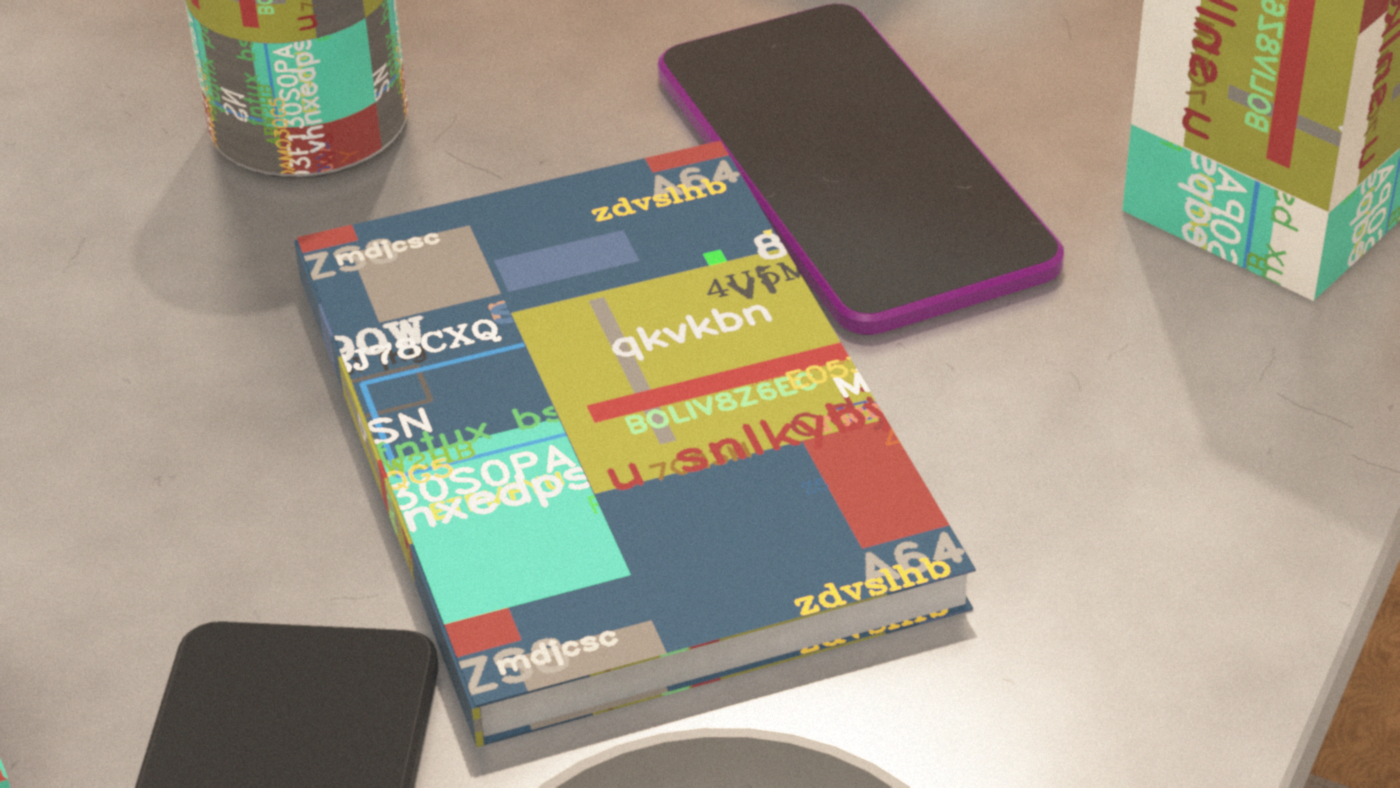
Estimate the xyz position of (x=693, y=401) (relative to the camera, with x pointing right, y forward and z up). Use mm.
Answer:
(-2, 768, -2)

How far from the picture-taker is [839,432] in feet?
2.483

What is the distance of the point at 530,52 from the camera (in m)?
0.926

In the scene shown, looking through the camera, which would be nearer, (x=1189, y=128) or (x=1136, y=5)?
(x=1189, y=128)

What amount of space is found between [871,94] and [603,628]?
25.8cm

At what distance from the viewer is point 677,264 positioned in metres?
0.814

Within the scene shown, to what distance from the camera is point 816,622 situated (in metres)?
0.712

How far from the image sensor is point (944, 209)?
0.843 m

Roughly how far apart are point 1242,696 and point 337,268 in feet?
0.981

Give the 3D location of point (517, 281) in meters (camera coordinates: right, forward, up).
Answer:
(-0.055, 0.810, 0.034)

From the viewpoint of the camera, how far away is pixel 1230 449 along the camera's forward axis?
771mm

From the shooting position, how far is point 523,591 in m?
0.714

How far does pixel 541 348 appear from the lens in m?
0.786

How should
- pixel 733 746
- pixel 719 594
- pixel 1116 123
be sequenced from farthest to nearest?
pixel 1116 123, pixel 719 594, pixel 733 746

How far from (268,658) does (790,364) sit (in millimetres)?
174

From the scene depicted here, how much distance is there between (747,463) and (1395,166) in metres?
0.229

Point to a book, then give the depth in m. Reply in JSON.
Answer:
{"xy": [621, 441], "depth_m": 0.756}

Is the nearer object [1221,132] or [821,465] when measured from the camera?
[821,465]
